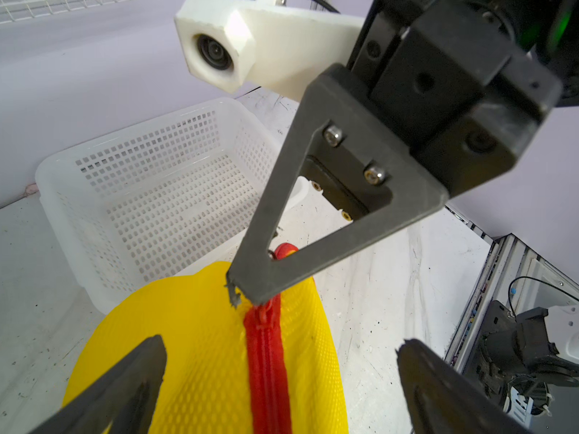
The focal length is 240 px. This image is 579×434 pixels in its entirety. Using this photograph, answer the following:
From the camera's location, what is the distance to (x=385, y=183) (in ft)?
0.295

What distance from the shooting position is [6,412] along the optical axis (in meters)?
0.304

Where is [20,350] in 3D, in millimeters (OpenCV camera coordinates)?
(-371, 173, 332)

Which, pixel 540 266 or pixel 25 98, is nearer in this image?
pixel 25 98

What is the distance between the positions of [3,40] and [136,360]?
443mm

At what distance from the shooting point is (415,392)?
0.092 meters

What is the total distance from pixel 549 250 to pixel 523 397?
1.107 ft

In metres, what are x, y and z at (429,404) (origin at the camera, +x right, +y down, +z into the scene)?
(0.048, 0.060, 0.085)

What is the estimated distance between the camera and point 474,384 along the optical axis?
430 mm

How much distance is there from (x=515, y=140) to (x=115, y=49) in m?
0.518

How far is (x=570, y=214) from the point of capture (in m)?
0.525

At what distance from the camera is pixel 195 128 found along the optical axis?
483mm

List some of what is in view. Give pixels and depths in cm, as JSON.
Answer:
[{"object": "white perforated basket", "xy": [155, 180], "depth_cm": 47.8}]

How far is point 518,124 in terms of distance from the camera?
0.224ft

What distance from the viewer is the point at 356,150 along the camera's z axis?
3.62 inches

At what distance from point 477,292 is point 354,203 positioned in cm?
58.8

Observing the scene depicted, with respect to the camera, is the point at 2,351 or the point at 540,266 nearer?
the point at 2,351

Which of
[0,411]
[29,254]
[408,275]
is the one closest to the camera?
[0,411]
